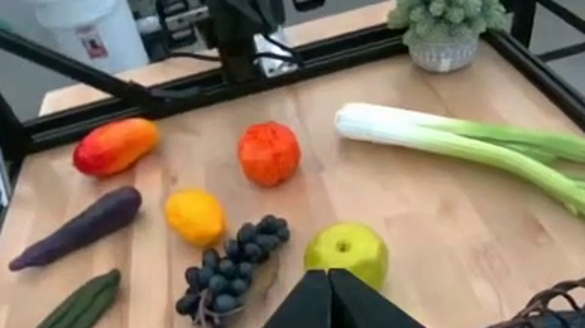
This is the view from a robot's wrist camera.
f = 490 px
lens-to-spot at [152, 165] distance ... 25.6 inches
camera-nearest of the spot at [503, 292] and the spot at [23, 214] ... The spot at [503, 292]
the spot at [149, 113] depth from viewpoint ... 28.6 inches
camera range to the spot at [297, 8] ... 20.9 inches
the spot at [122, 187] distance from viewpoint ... 22.3 inches
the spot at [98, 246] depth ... 21.8 inches
